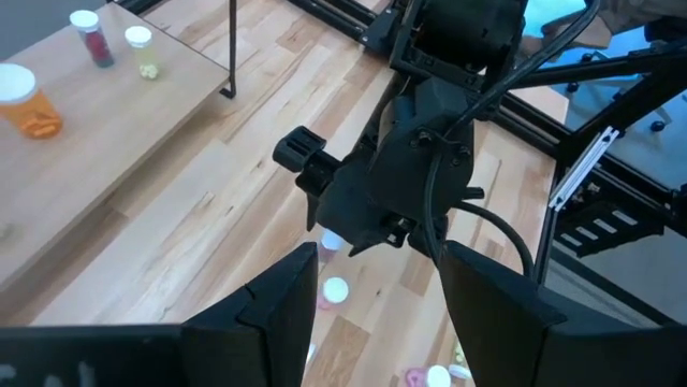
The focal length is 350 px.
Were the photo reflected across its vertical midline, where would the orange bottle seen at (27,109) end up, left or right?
right
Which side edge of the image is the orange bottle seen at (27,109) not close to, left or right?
right
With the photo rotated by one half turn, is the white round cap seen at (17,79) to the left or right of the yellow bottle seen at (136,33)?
right
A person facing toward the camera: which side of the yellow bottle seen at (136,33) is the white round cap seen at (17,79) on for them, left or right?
right
